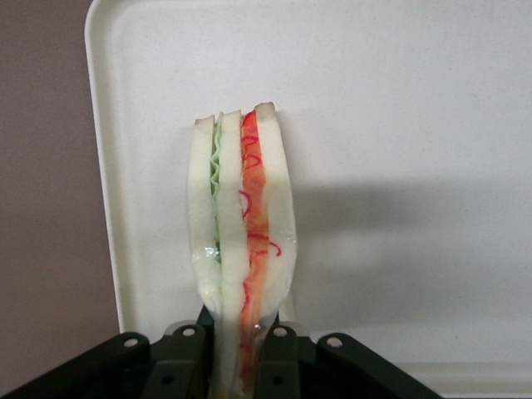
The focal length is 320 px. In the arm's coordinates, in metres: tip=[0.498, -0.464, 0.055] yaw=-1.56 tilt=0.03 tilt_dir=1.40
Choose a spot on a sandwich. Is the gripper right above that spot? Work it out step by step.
Sandwich: at (241, 224)
Spot straight below the gripper: (244, 307)
Offset right in the picture ≈ 0.003 m
Offset up in the picture ≈ 0.049 m
Picture right, in the arm's axes = (cos(yaw), sin(yaw)) = (cos(-1.56), sin(-1.56)) = (0.011, -1.000)
Picture up, in the arm's axes = (-sin(yaw), cos(yaw)) = (1.000, 0.011)
Move = offset right × picture right + offset up × picture up = 0.003 × (0.011, -1.000) + 0.049 × (1.000, 0.011) = (0.049, -0.002) m
New position = tip + move = (0.498, -0.464) + (0.049, -0.002) = (0.547, -0.466) m
Length of the move = √(0.049² + (-0.002)²) = 0.049 m
Lined up (within 0.02 m)? 0.049 ≥ 0.02, so no
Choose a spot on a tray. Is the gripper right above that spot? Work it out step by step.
Tray: at (399, 125)
Spot straight below the gripper: (244, 307)
Offset right in the picture ≈ 0.092 m
Offset up in the picture ≈ 0.094 m
Picture right, in the arm's axes = (cos(yaw), sin(yaw)) = (cos(-1.56), sin(-1.56)) = (0.011, -1.000)
Picture up, in the arm's axes = (-sin(yaw), cos(yaw)) = (1.000, 0.011)
Move = offset right × picture right + offset up × picture up = 0.092 × (0.011, -1.000) + 0.094 × (1.000, 0.011) = (0.095, -0.091) m
New position = tip + move = (0.498, -0.464) + (0.095, -0.091) = (0.593, -0.555) m
Length of the move = √(0.095² + (-0.091)²) = 0.132 m
Lined up (within 0.02 m)? 0.132 ≥ 0.02, so no
